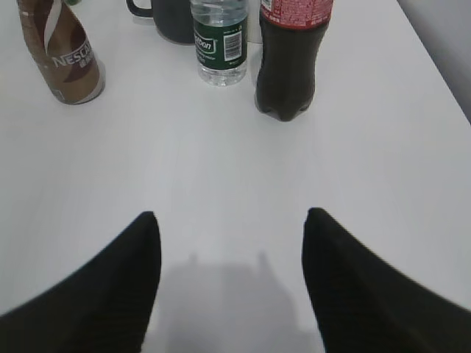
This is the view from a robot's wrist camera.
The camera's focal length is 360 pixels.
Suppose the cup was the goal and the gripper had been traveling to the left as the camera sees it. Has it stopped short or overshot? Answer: stopped short
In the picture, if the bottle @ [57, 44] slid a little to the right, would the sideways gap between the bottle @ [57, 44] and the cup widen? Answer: no
